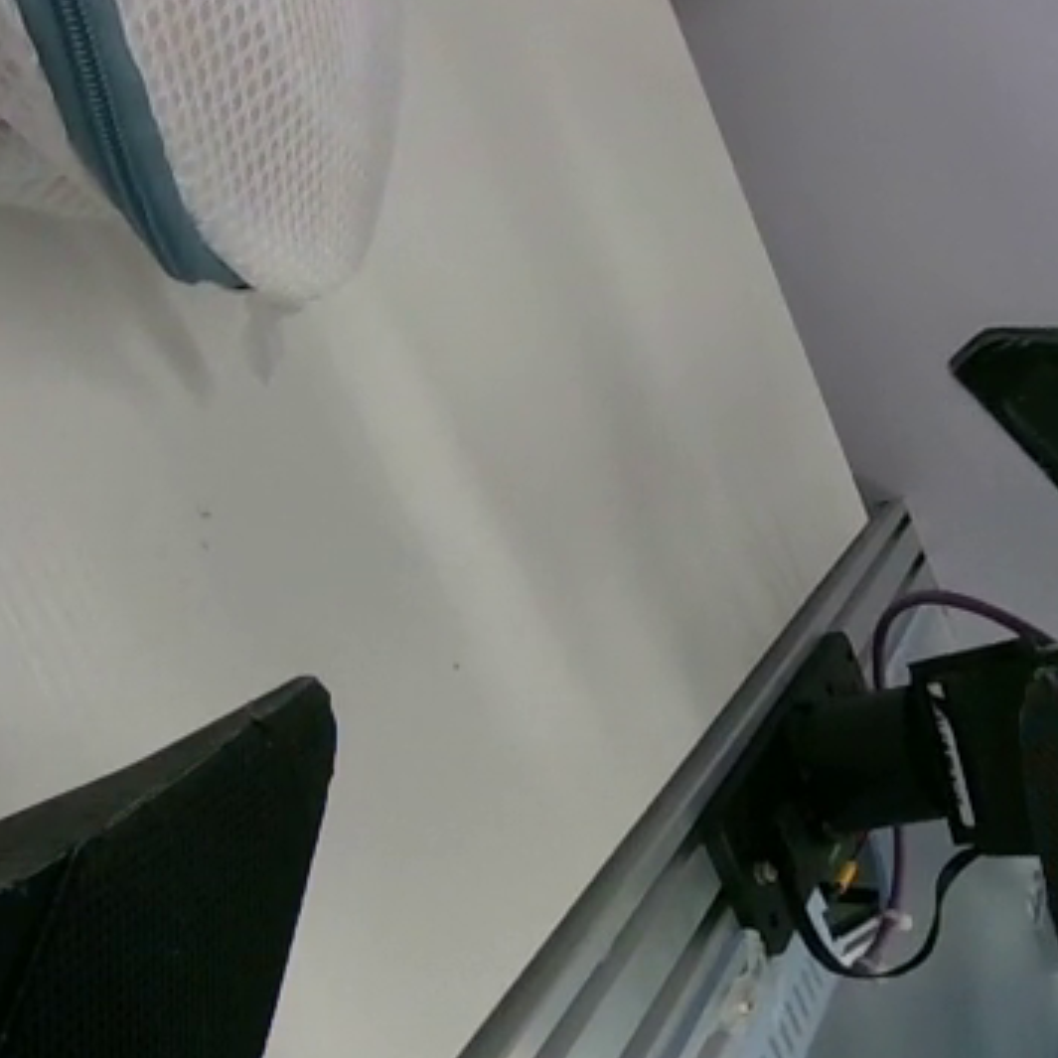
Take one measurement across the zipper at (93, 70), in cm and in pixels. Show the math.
True size ≈ 1.2 cm
Endpoints: (51, 89), (128, 56)
Apparent size = sqrt((128 - 51)^2 + (89 - 56)^2) = 84 px
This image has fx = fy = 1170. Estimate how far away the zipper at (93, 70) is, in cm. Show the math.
Distance from the camera = focal length * true size / apparent size = 1170 * 1.2 / 84 = 16.7 cm
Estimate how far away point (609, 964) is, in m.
0.40
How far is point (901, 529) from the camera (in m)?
0.81
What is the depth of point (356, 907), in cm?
31.4
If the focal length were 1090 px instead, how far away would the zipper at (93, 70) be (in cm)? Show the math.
Distance from the camera = focal length * true size / apparent size = 1090 * 1.2 / 84 = 15.6 cm
